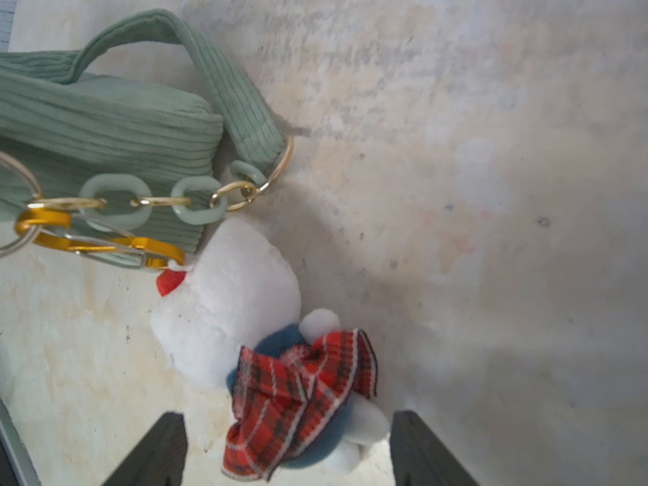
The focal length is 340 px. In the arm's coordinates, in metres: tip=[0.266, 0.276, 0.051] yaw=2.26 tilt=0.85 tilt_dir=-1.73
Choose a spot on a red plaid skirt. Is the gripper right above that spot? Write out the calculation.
Red plaid skirt: at (290, 393)
Where the gripper would land: (289, 418)
Offset right in the image ~ 0.005 m
Offset up in the image ~ 0.009 m
Image right, in the arm's axes = (cos(yaw), sin(yaw)) = (cos(2.26), sin(2.26)) = (-0.636, 0.772)
Image up, in the arm's axes = (-sin(yaw), cos(yaw)) = (-0.772, -0.636)
Move = offset right * image right + offset up * image up = 0.005 * (-0.636, 0.772) + 0.009 * (-0.772, -0.636) = (-0.010, -0.002) m
Target = tip + move = (0.266, 0.276) + (-0.010, -0.002) = (0.256, 0.274) m
Length of the move = sqrt((-0.010)**2 + (-0.002)**2) = 0.010 m
Lined up (within 0.02 m)? 0.010 < 0.02, so yes
